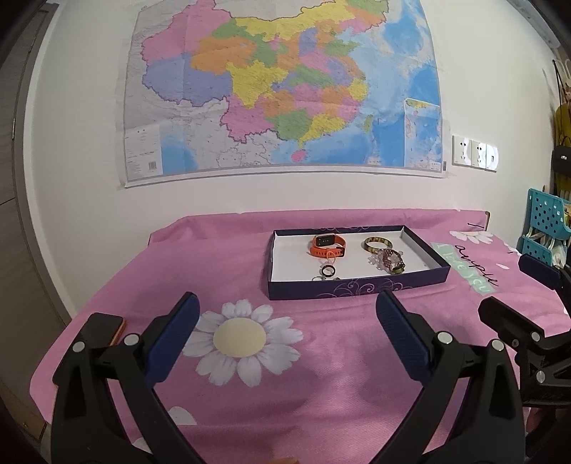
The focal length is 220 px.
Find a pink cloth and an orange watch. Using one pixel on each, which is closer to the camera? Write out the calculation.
Pink cloth: pixel (332, 408), depth ≈ 14.3 cm
Orange watch: pixel (322, 240), depth ≈ 43.6 cm
Depths: 14.3 < 43.6
Closer: pink cloth
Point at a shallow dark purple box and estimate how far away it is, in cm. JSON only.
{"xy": [363, 286], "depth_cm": 28.8}
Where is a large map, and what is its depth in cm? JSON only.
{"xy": [232, 86], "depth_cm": 42.9}
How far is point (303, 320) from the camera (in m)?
0.26
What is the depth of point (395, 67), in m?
0.40
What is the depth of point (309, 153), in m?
0.49
